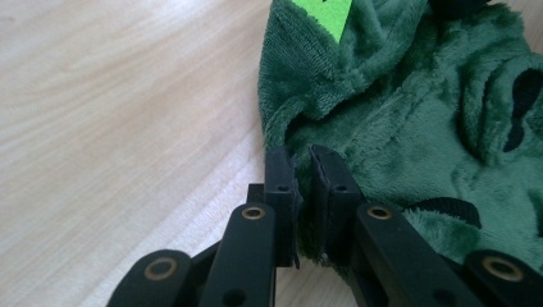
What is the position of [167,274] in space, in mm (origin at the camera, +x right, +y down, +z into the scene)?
(-21, 25, 56)

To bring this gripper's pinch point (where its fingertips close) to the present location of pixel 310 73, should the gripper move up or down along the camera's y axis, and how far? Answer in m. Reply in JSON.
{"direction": "up", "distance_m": 0.039}

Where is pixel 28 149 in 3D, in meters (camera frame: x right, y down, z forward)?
(-0.121, -0.002, 0.137)

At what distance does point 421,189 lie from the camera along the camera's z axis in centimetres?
10.0

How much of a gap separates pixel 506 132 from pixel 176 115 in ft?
0.511

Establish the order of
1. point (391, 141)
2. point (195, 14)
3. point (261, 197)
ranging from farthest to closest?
point (195, 14) > point (391, 141) > point (261, 197)

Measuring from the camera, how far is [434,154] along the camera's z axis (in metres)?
0.111

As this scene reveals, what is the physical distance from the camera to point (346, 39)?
0.110 metres

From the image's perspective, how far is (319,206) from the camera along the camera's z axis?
0.277 ft

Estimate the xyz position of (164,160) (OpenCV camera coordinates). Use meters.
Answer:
(-0.056, 0.004, 0.144)

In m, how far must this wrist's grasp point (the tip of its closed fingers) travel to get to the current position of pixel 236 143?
0.050

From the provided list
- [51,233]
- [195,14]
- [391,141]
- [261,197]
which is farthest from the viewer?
[195,14]

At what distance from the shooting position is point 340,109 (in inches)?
4.68

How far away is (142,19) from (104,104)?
0.204 ft

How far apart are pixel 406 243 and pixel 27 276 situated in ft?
0.495

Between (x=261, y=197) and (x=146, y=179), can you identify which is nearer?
(x=261, y=197)

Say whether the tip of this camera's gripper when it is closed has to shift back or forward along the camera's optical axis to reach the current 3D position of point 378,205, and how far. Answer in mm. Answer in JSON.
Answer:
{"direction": "back", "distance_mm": 40}

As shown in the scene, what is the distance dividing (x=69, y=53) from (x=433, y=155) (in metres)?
0.196

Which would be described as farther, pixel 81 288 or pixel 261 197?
pixel 81 288

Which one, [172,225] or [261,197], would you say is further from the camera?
[172,225]

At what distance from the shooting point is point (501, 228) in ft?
0.362

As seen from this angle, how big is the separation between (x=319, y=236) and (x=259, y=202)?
2.3cm

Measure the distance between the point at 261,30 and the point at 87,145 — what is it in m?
0.123

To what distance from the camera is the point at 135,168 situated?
14.1cm

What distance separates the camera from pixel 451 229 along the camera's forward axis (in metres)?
0.095

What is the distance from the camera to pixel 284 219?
7.8 cm

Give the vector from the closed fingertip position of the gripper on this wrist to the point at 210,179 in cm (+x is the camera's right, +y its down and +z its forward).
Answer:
(-4.1, 0.6, 3.0)
